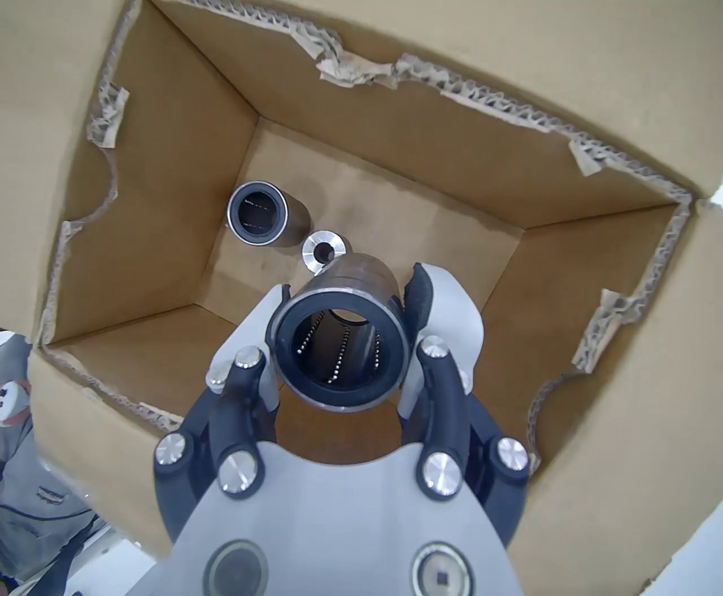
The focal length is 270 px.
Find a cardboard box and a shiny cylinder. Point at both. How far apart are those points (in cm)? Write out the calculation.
Cardboard box: at (380, 121), depth: about 16.9 cm
Shiny cylinder: at (264, 216), depth: about 22.4 cm
Offset across the image: about 10.3 cm
Depth offset = 22.4 - 16.9 = 5.5 cm
Total distance = sqrt(offset across the image^2 + depth offset^2) = sqrt(10.3^2 + 5.5^2) = 11.7 cm
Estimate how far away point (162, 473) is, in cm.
6.5
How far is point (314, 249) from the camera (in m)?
0.231
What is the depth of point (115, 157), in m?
0.158
